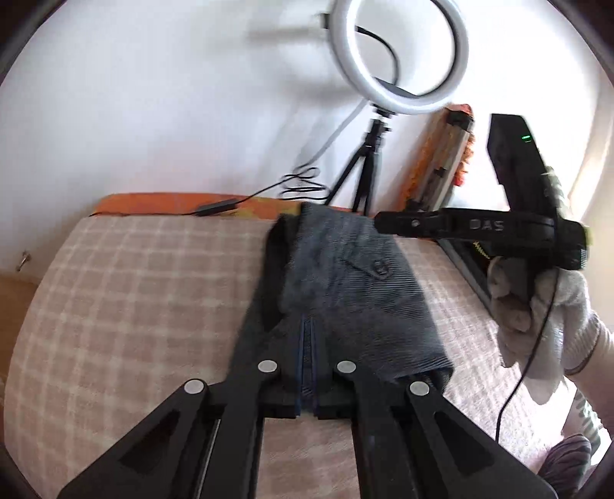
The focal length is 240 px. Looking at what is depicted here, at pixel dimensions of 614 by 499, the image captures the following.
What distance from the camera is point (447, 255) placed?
46.8 centimetres

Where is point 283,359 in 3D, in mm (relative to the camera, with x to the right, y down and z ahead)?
(-8, 37, 81)

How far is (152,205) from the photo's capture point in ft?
1.144

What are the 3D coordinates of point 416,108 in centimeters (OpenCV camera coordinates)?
(16.7, -22.6, 27.5)

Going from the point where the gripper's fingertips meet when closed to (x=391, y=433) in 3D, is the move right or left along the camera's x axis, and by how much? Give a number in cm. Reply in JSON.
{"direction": "right", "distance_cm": 2.3}

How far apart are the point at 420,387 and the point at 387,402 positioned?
0.043ft

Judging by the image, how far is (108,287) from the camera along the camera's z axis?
0.206 m

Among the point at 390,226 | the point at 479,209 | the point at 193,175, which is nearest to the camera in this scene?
the point at 479,209

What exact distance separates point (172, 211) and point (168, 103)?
19.0 centimetres

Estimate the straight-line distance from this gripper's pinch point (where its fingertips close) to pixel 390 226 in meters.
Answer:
0.108

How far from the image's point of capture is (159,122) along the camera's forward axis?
295 mm

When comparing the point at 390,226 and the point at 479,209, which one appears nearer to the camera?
the point at 479,209

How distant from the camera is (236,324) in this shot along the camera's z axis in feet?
0.740

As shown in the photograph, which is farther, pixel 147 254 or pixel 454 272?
pixel 454 272

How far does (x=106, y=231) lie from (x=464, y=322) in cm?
59.3

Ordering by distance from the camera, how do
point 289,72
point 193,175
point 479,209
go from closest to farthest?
1. point 479,209
2. point 289,72
3. point 193,175

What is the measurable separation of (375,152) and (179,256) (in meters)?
0.319

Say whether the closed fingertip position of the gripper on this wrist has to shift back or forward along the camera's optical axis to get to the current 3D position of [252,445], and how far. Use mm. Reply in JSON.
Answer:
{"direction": "back", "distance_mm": 86}

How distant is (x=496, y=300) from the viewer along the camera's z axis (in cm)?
16.2

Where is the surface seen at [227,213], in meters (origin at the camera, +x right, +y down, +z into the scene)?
(-0.130, -0.075, 0.377)

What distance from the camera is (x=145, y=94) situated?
0.251 metres

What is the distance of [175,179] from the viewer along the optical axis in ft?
1.243

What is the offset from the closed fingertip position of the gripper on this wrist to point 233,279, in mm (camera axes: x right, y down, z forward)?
(-85, -10, 139)

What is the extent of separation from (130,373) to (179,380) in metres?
0.051

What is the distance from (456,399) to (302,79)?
1.668ft

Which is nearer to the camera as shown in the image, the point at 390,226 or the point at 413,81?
the point at 390,226

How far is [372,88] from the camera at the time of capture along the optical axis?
243mm
